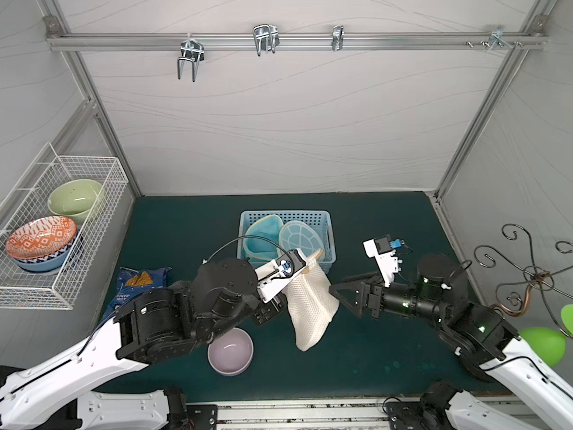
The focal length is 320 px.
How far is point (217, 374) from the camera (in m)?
0.774
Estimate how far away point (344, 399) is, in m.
0.789
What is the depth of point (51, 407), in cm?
40.0
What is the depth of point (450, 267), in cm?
50.3
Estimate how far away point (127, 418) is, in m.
0.551
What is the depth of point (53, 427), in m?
0.444
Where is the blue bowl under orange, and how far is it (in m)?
(56, 260), 0.586 m
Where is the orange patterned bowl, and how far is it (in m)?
(57, 231), 0.659 m
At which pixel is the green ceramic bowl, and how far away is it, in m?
(76, 199), 0.752 m
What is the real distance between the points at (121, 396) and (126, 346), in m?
0.266
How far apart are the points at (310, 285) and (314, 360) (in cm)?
32.0
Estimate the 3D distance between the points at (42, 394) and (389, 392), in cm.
73.3
